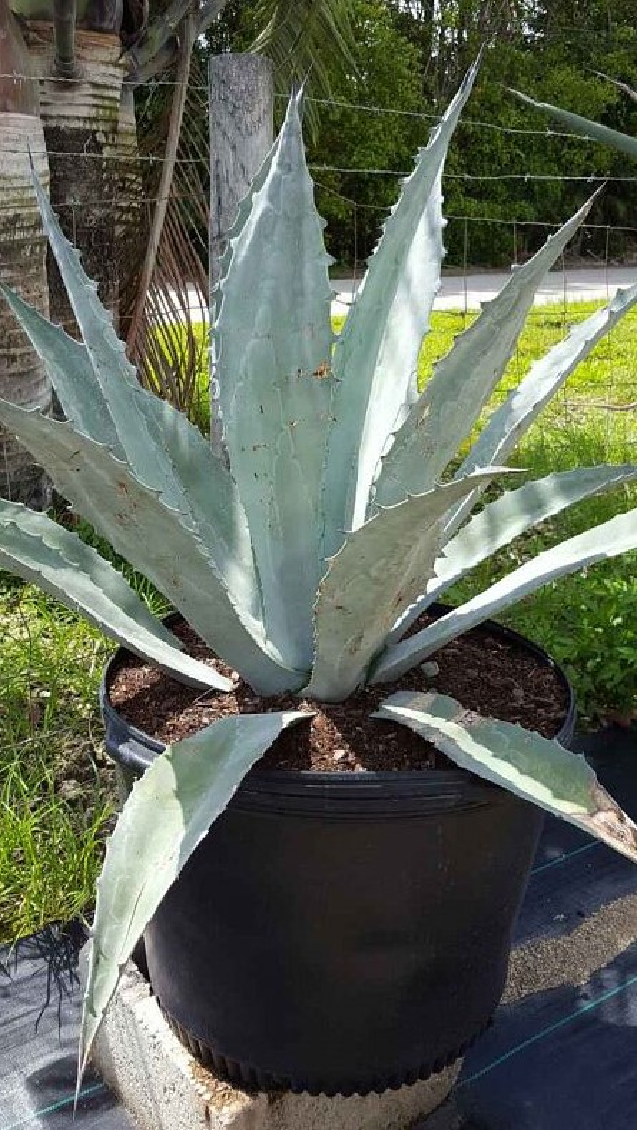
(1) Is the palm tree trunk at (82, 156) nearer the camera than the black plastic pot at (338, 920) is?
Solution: no
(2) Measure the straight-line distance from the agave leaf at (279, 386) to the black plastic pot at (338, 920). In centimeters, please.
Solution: 51 cm
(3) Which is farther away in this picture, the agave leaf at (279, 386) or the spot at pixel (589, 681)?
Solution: the spot at pixel (589, 681)
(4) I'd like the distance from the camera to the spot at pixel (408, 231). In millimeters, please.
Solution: 1709 mm
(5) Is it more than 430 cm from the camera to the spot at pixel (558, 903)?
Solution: no
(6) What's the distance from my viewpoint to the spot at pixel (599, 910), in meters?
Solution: 2.19 m
